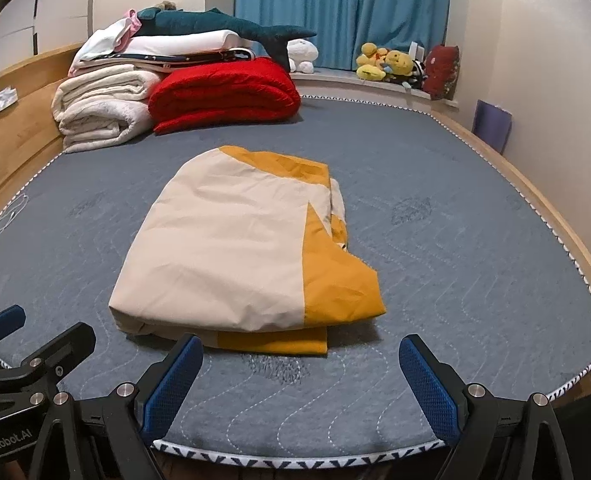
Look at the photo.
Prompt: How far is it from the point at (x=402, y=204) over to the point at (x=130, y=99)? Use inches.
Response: Estimated: 31.6 inches.

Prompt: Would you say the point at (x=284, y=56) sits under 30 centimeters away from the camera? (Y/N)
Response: N.

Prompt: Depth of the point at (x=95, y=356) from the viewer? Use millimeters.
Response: It's roughly 178 millimeters from the lens.

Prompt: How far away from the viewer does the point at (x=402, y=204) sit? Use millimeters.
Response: About 370 millimeters.

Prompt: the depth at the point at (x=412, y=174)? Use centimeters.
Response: The depth is 45.4 centimeters.

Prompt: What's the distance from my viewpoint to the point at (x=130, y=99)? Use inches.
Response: Estimated at 23.6 inches.

